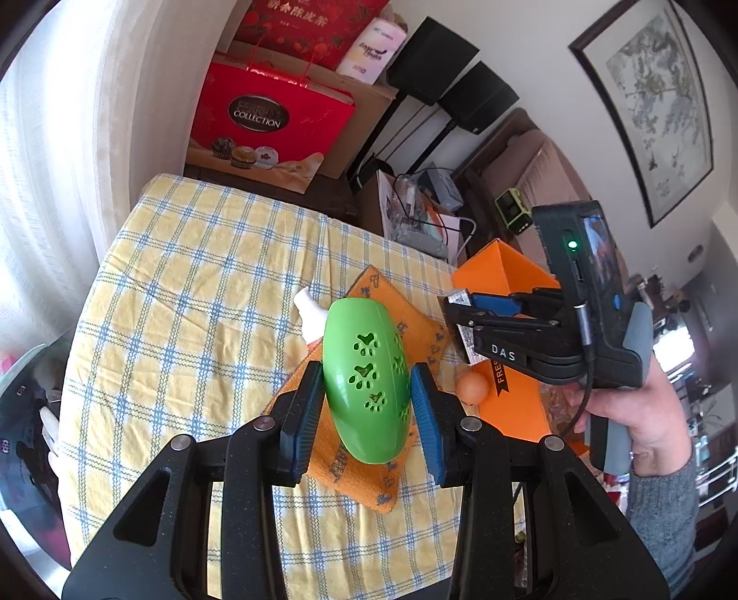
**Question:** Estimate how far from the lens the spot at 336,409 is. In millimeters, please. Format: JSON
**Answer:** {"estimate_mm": 105}

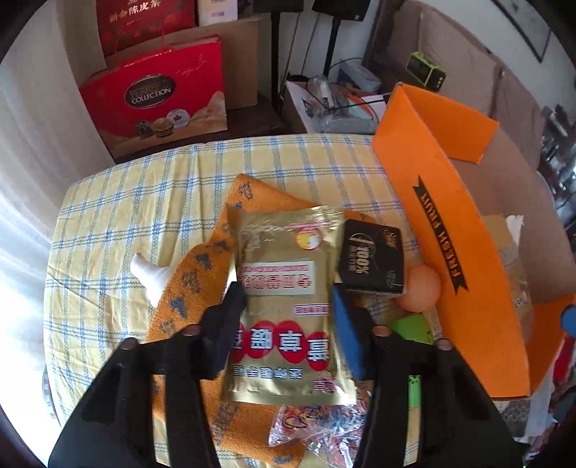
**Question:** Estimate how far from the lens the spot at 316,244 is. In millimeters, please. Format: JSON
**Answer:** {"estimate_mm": 134}

